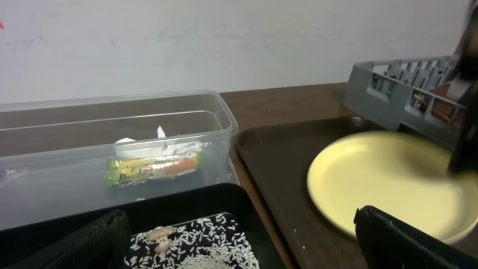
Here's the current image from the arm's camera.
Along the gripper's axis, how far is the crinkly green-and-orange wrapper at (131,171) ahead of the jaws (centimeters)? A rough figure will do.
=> roughly 14 cm
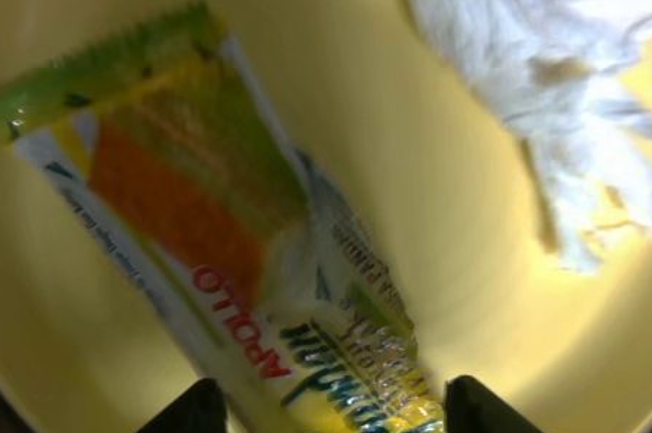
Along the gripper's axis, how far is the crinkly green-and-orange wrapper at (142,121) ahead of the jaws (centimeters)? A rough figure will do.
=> roughly 3 cm
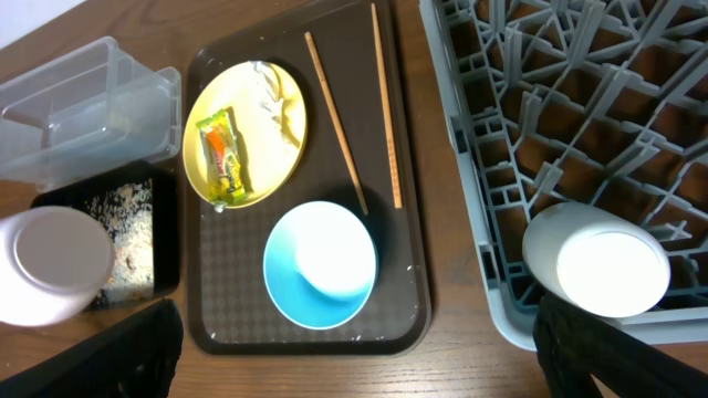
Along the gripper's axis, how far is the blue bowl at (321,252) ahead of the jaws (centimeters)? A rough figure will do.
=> roughly 25 cm
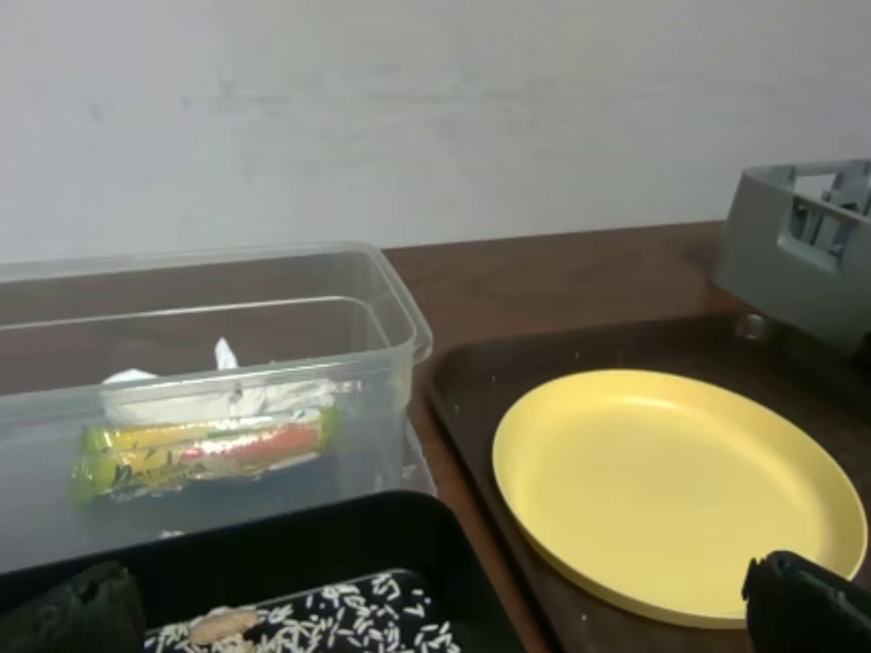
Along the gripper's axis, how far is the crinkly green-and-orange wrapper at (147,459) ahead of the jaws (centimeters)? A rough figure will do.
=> roughly 14 cm
